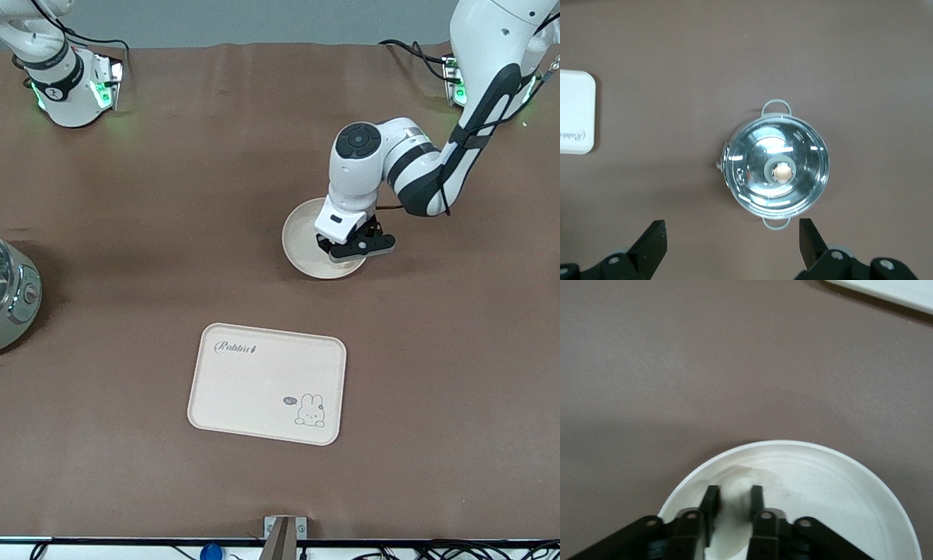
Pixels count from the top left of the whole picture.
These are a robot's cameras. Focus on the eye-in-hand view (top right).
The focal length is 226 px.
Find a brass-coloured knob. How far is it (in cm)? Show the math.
Position in the image: (782, 172)
Endpoints: (775, 180), (789, 165)
Apparent size = √((789 - 775)² + (180 - 165)²) = 21 px
True size ≈ 4.1 cm
Depth = focal length × true size / apparent size = 226 × 4.1 / 21 = 44.1 cm
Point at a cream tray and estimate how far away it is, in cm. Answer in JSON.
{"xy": [577, 111], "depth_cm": 60.1}
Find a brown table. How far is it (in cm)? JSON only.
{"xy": [735, 65], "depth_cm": 62.0}
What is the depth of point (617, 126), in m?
0.613
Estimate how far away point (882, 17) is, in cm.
63.5
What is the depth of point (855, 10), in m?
0.629
